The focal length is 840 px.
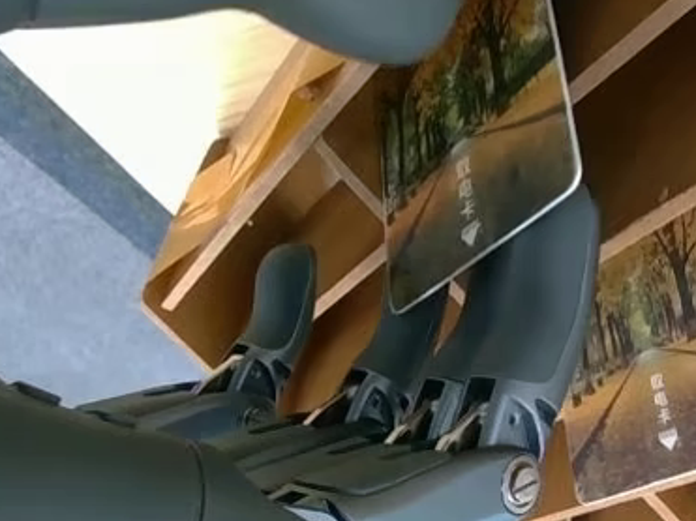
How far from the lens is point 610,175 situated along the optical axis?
0.487 feet

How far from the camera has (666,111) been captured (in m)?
0.143

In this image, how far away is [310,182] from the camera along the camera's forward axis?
0.248 meters

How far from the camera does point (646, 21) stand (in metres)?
0.118

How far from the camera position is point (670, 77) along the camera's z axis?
0.148 meters
